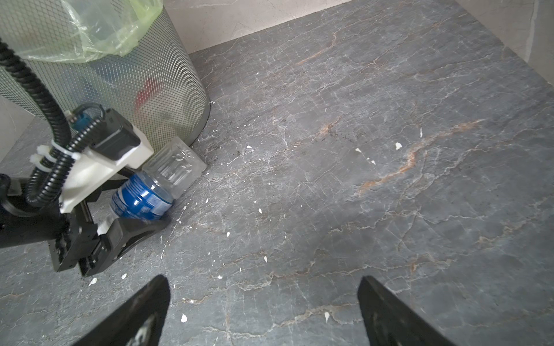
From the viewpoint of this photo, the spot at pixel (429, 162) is 23.0 centimetres away.
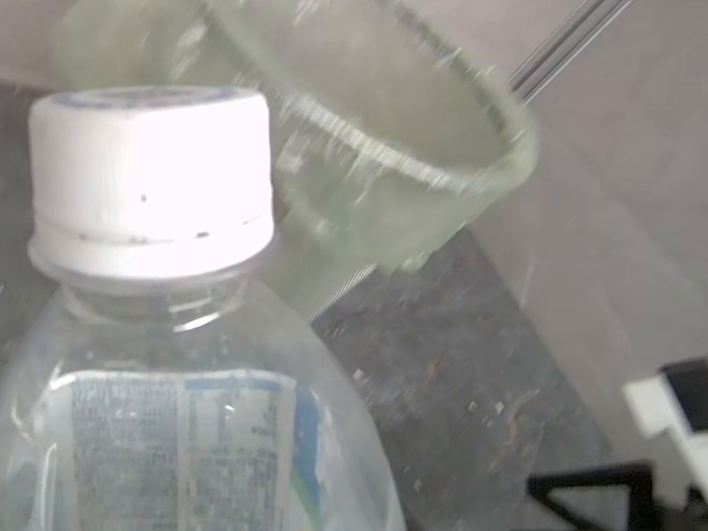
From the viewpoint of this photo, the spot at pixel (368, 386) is 59.9 centimetres away.
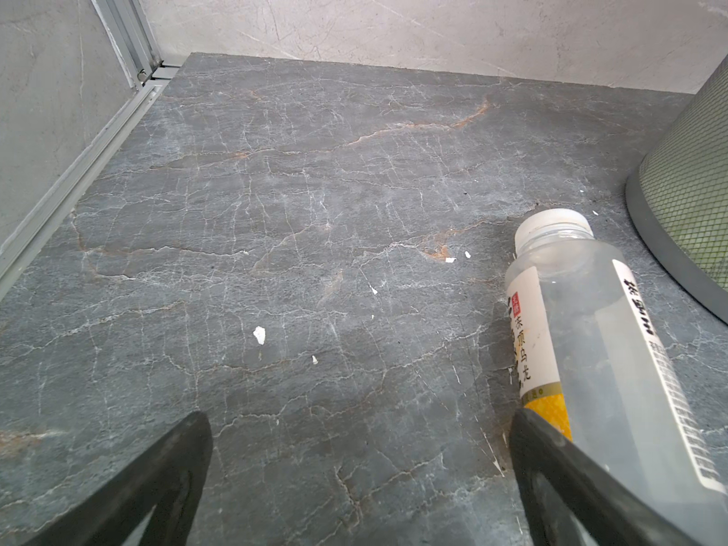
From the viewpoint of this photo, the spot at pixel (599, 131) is 31.4 centimetres away.
